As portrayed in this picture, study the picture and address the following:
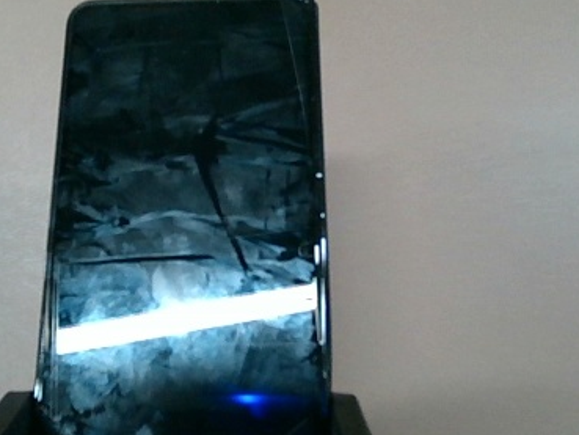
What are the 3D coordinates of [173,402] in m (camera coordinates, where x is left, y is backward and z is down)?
(0.027, -0.138, 0.042)

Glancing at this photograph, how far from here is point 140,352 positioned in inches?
5.53

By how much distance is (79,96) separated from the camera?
0.16 m

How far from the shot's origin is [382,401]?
280mm

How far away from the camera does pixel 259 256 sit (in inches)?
5.81

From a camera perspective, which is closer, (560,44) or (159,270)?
(159,270)

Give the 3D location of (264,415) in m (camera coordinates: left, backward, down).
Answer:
(0.006, -0.139, 0.045)

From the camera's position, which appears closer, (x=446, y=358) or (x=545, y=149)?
(x=446, y=358)

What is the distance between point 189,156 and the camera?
0.15 metres

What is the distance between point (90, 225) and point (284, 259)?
4.9cm

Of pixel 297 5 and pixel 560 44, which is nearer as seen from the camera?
pixel 297 5

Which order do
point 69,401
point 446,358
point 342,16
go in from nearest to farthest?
point 69,401 < point 446,358 < point 342,16

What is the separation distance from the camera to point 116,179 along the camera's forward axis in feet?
0.49

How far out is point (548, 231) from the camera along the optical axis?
0.31 m

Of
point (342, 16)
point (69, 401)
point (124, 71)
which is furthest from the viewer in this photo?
point (342, 16)

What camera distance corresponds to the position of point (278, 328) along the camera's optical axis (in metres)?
0.14

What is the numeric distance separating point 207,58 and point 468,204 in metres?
0.18

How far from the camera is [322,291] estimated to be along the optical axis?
148 mm

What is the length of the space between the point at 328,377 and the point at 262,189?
0.156 feet

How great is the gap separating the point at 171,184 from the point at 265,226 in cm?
2.6

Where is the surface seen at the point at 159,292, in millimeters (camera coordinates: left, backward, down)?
(31, -144, 18)

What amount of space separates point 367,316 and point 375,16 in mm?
151

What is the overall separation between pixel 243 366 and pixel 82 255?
1.88 inches
